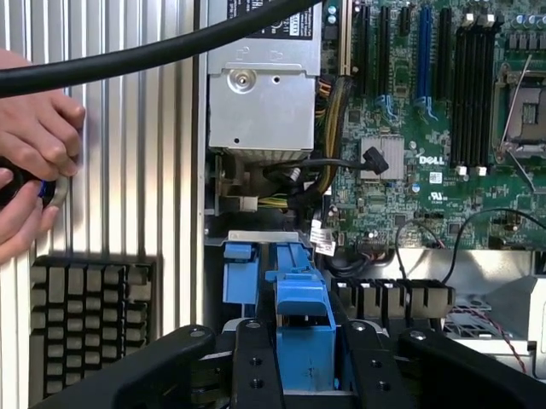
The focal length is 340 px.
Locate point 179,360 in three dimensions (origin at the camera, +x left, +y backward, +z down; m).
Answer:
(0.026, -0.091, 0.042)

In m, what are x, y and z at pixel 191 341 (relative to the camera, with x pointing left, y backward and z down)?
(0.024, -0.098, 0.039)

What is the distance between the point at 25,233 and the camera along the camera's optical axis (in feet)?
1.056

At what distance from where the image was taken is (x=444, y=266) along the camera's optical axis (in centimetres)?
36.7

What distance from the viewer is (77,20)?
356mm

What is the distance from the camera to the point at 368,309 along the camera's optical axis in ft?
0.918

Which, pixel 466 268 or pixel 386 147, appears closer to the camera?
pixel 386 147

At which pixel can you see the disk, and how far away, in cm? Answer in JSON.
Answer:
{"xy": [304, 298], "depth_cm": 11.6}

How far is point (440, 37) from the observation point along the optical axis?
33.9 centimetres

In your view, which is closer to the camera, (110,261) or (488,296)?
(488,296)

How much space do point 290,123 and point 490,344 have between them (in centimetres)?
24.9

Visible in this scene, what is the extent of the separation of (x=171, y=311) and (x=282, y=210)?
0.180 meters

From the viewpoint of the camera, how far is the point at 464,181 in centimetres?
35.2

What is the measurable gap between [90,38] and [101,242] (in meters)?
0.222

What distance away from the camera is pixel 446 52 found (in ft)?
1.112

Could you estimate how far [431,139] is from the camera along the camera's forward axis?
0.349 meters

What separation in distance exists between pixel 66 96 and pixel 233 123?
0.250 m

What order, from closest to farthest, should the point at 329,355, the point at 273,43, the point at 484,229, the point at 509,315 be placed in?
the point at 329,355, the point at 273,43, the point at 509,315, the point at 484,229
